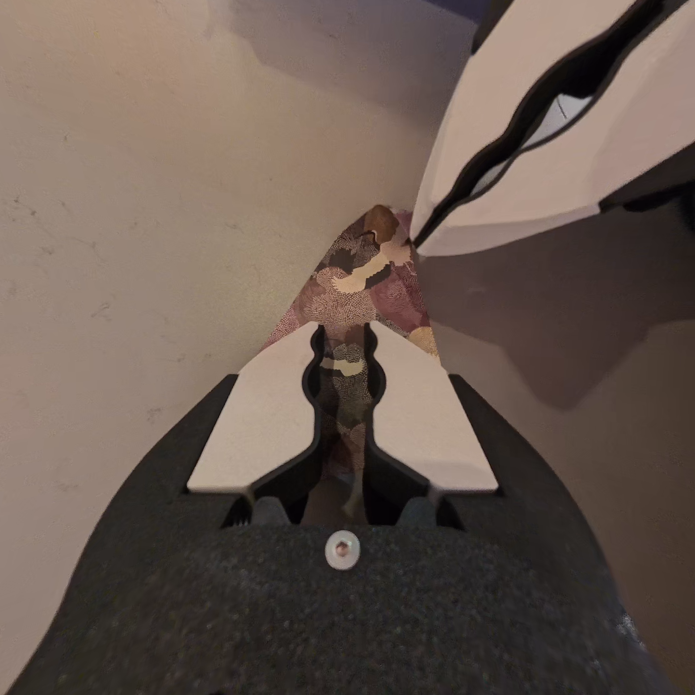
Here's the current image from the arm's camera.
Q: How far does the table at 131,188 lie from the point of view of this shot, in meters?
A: Approximately 0.153 meters.
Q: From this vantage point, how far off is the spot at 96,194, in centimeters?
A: Approximately 15.1 centimeters.
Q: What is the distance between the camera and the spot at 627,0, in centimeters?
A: Approximately 6.8 centimeters.
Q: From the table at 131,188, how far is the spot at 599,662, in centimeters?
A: Approximately 22.3 centimeters.
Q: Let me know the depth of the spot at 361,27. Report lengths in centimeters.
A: Approximately 17.7 centimeters.
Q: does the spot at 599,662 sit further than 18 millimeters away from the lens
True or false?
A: True.
